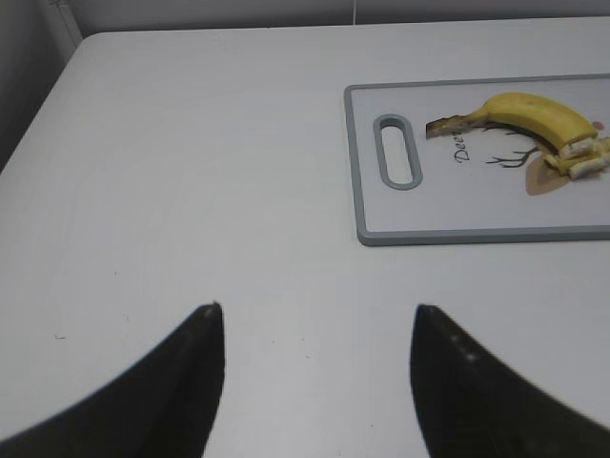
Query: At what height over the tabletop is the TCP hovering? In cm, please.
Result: I'd estimate 21.7 centimetres.
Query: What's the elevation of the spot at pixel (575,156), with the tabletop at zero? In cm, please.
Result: Its height is 1.8 centimetres.
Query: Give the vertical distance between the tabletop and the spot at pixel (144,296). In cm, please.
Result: Its height is 0.0 centimetres.
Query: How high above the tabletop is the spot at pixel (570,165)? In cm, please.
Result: Its height is 1.5 centimetres.
